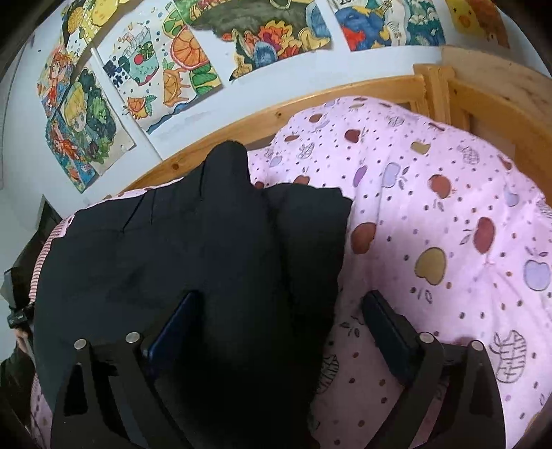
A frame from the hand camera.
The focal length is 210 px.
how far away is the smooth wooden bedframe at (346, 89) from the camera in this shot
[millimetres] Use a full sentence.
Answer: The camera is separated from the smooth wooden bedframe at (346, 89) by 311 mm.
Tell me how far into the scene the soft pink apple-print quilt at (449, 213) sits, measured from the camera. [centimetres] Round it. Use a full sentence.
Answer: The camera sees the soft pink apple-print quilt at (449, 213) at a depth of 8 cm.
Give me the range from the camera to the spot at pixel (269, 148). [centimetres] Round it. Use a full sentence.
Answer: The range from the camera to the spot at pixel (269, 148) is 26 cm.
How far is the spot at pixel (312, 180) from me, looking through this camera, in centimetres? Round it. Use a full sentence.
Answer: The depth of the spot at pixel (312, 180) is 16 cm.
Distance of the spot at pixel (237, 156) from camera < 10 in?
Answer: yes
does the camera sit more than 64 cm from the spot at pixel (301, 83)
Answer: no
